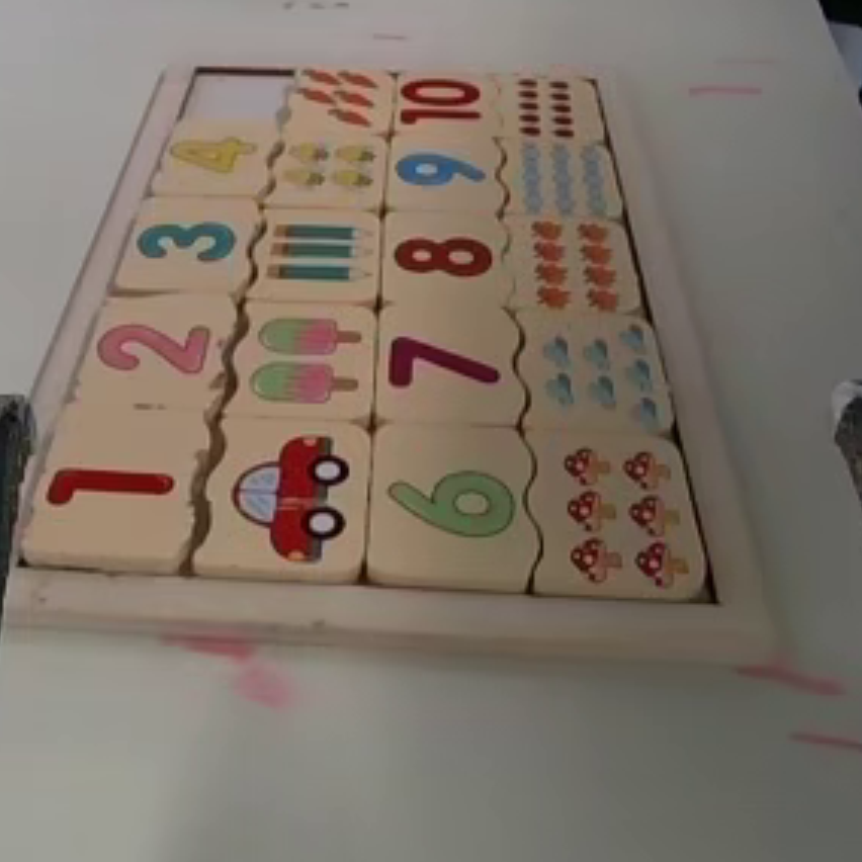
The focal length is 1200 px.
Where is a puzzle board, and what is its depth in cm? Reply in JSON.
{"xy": [374, 383], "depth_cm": 23.4}
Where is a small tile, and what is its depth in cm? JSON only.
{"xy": [611, 505], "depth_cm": 20.8}
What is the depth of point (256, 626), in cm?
18.9
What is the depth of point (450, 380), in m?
0.23
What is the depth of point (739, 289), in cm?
26.5
